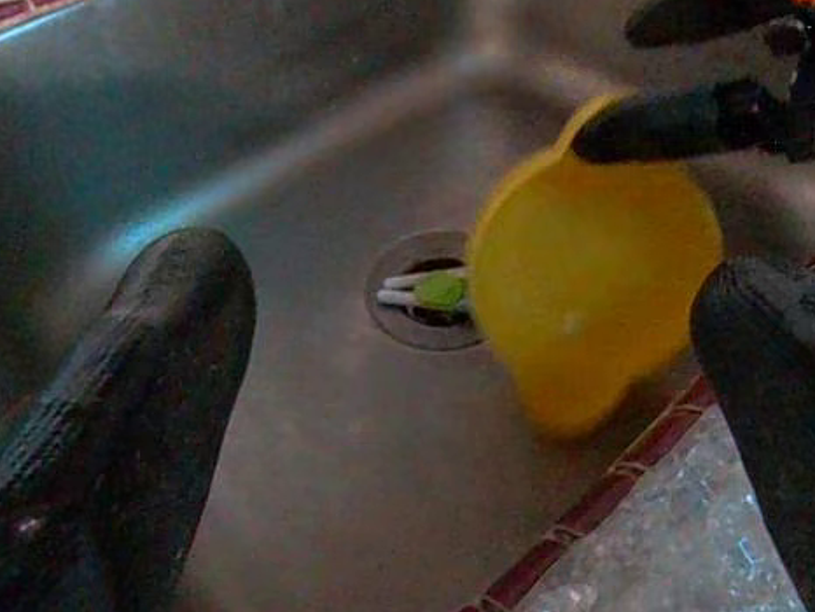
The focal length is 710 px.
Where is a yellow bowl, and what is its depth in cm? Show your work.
Location: (588, 257)
Edge pixels: (495, 351), (689, 177)
Span in pixels = sqrt((689 - 495)^2 + (351 - 177)^2) = 261 px
Physical span: about 10.8 cm
Depth = focal length * physical span / span in pixels = 710 * 10.8 / 261 = 29.4 cm
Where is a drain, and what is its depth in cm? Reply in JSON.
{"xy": [429, 250], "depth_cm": 40.8}
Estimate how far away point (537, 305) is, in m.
0.303
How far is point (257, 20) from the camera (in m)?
0.390
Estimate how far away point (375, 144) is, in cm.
46.7
